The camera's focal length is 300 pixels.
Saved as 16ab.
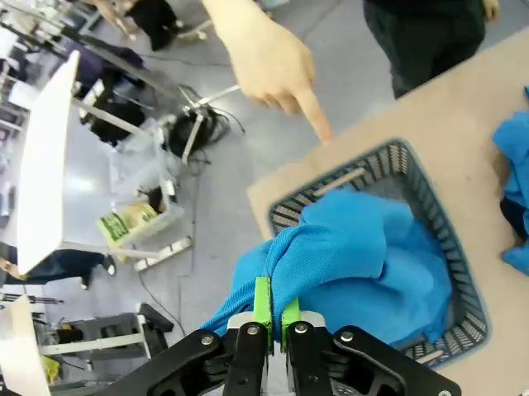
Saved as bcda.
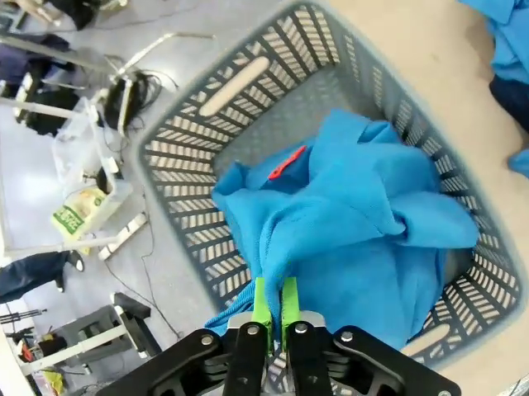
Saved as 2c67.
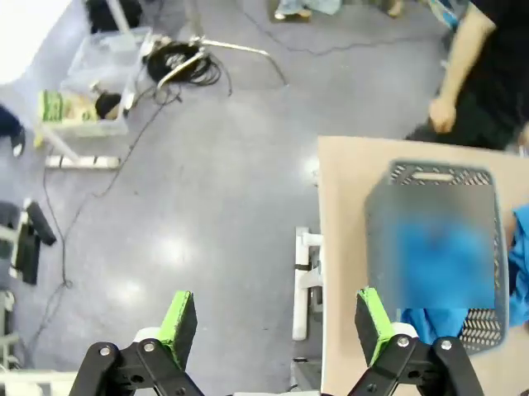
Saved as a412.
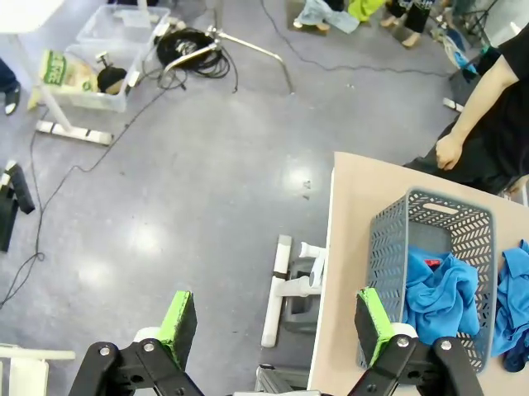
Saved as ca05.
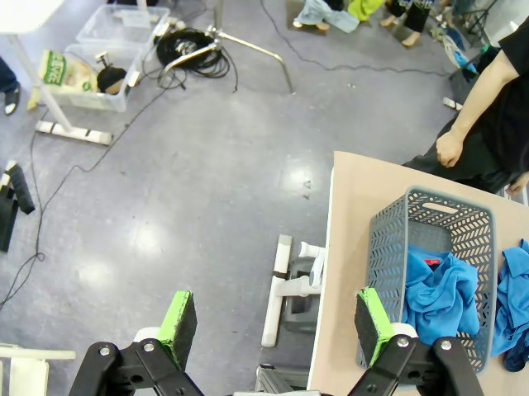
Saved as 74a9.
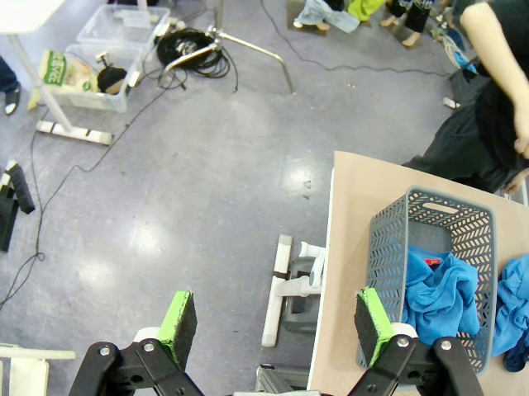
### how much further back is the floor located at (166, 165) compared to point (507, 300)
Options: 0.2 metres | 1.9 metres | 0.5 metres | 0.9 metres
0.9 metres

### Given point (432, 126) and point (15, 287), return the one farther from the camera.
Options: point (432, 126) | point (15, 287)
point (432, 126)

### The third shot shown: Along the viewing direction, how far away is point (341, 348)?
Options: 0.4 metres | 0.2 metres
0.4 metres

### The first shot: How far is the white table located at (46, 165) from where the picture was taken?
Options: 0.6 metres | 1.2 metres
1.2 metres

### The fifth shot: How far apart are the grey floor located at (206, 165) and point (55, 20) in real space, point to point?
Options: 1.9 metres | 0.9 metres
1.9 metres

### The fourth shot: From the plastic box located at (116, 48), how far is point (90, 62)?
0.2 metres.

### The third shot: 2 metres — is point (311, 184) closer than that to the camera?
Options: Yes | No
Yes

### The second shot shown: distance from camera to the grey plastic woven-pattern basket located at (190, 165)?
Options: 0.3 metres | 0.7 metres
0.3 metres

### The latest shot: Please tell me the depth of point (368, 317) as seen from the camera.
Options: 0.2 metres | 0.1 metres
0.1 metres

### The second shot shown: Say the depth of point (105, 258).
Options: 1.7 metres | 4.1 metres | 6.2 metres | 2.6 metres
1.7 metres

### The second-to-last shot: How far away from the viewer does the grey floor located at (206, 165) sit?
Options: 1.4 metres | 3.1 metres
1.4 metres

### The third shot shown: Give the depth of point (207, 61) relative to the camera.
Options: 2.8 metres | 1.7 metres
1.7 metres

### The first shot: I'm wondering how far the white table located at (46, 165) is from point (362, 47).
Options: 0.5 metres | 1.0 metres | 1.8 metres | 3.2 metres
1.8 metres

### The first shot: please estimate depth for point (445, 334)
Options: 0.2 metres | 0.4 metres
0.4 metres

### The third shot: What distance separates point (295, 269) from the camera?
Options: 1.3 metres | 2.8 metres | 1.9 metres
1.3 metres

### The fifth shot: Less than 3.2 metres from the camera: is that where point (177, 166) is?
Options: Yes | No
Yes

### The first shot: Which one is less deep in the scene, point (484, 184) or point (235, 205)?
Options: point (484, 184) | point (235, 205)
point (484, 184)

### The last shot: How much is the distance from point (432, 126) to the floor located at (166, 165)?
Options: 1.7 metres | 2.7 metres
1.7 metres

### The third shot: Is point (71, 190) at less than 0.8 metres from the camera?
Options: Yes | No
No

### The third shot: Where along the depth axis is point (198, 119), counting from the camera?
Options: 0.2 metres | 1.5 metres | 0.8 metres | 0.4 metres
1.5 metres

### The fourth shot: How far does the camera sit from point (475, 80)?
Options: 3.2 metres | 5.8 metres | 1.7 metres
1.7 metres

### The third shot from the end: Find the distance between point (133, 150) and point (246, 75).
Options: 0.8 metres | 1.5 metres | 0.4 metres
0.8 metres

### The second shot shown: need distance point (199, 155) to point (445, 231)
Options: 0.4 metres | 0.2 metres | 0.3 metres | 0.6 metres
0.3 metres

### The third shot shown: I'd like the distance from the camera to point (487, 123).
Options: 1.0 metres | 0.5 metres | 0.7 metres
0.7 metres

